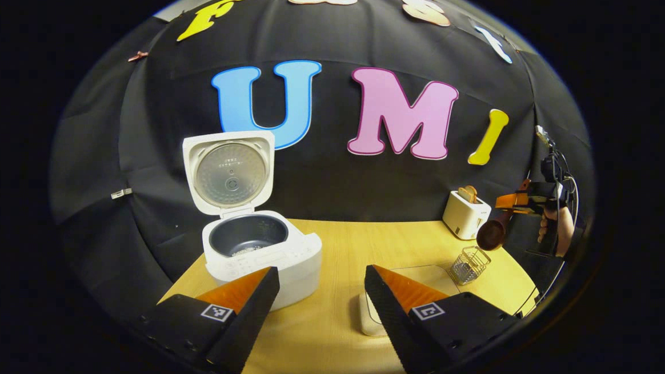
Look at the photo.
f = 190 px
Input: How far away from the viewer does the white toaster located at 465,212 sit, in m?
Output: 0.565 m
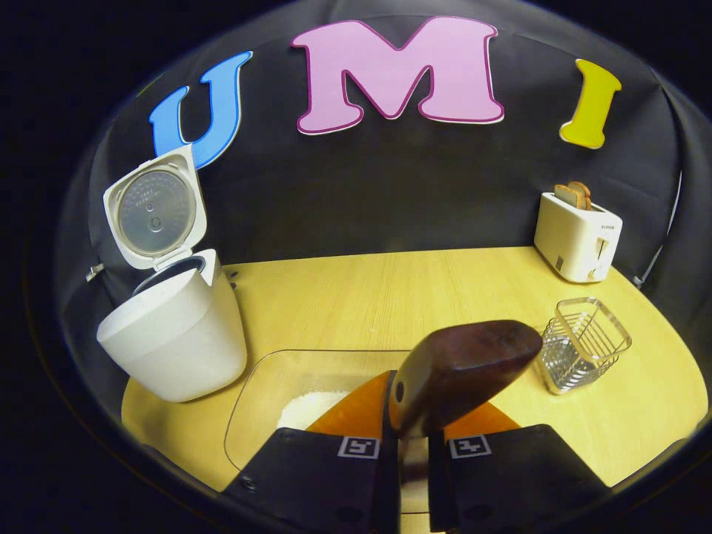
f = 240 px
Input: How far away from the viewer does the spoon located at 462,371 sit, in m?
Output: 0.046 m
